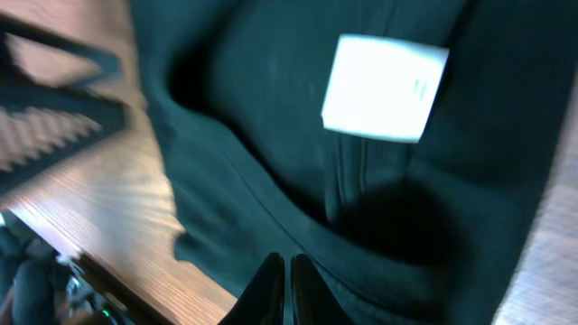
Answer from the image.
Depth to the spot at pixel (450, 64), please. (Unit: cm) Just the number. 11.9
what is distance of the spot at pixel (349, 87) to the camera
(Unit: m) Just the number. 0.142
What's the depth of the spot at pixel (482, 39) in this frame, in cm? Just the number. 11.0
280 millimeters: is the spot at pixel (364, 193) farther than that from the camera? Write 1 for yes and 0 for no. 0
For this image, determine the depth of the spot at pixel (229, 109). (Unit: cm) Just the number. 19.6
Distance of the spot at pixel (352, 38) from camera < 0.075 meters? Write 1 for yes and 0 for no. 0
